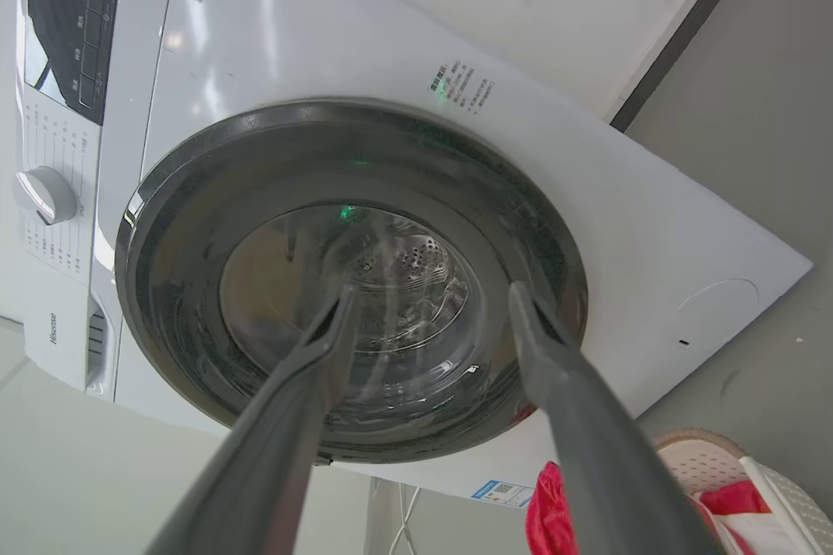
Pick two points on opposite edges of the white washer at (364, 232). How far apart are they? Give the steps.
Real size ≈ 84.7 cm
Opposite edges: (23, 145), (740, 329)
Size in the image = √((740 - 23)² + (329 - 145)²) = 740 px
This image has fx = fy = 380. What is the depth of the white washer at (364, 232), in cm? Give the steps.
Depth = focal length × real size / size in the image = 380 × 84.7 / 740 = 43.5 cm
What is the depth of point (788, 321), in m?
0.455
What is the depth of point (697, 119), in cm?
71.3
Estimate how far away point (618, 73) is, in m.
0.901
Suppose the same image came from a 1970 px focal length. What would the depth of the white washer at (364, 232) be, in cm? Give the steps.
Depth = focal length × real size / size in the image = 1970 × 84.7 / 740 = 225.5 cm
